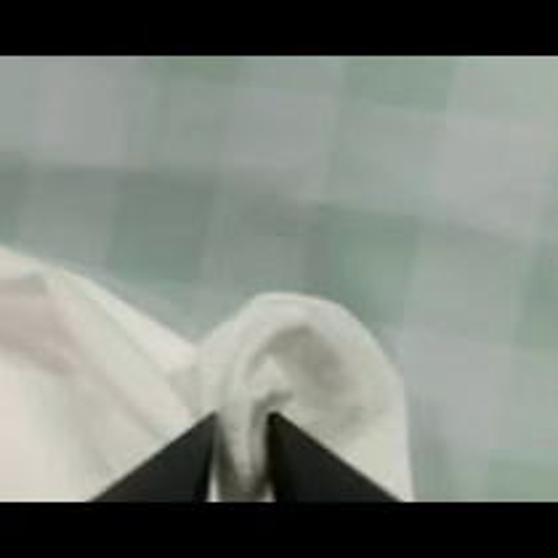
Point x=139, y=160 sits 236 mm from the camera.
Relative to the camera, point x=445, y=407 sits at a depth of 216 mm.
The distance from the camera to point x=429, y=471 is 215 mm.
Point x=349, y=232 sits 225 mm from the camera.
